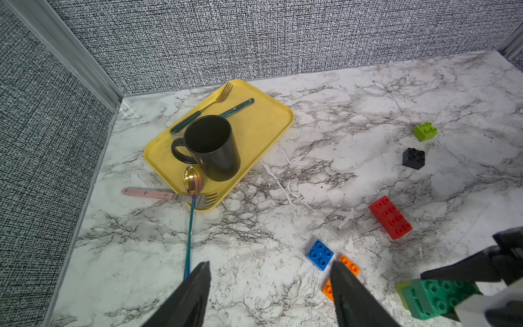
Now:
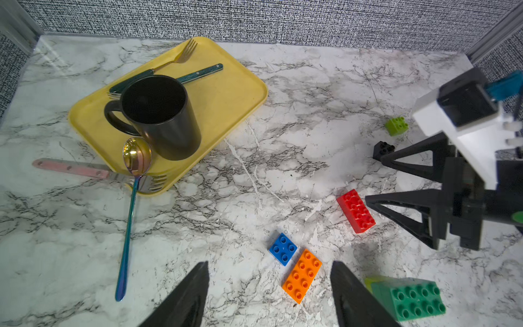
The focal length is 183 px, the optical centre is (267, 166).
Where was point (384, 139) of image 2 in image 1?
[412, 145]
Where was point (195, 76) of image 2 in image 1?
[232, 111]
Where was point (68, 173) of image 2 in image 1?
[145, 197]
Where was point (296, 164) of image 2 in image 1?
[325, 177]
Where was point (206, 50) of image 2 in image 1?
[240, 89]
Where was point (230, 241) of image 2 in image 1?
[271, 248]
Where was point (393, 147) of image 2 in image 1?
[423, 152]
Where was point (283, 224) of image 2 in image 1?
[318, 233]
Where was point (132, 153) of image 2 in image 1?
[190, 177]
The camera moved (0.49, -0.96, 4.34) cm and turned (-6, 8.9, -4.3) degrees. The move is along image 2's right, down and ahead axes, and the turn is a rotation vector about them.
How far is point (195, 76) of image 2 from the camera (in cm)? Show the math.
Same point in image 1: (232, 111)
Lens distortion: small
With the camera's turn undone = (232, 111) rotated by (6, -8.9, 4.3) degrees = (205, 83)
Parallax in x = 205 - 195 = 10 px
Pixels from centre = 205 - 267 = -62 px
Depth = (focal length × move right - pixels from centre × move ahead) / parallax = (183 × 0.49 - (-62) × 4.34) / 10 = (89.67 - (-269.08)) / 10 = 358.75 / 10 = 35.9 cm
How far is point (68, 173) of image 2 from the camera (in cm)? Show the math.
Same point in image 1: (145, 197)
Lens distortion: small
With the camera's turn undone = (145, 197) rotated by (6, -8.9, 4.3) degrees = (99, 169)
Parallax in x = 99 - 68 = 31 px
Pixels from centre = 99 - 267 = -168 px
Depth = (focal length × move right - pixels from centre × move ahead) / parallax = (183 × 0.49 - (-168) × 4.34) / 31 = (89.67 - (-729.12)) / 31 = 818.79 / 31 = 26.4 cm
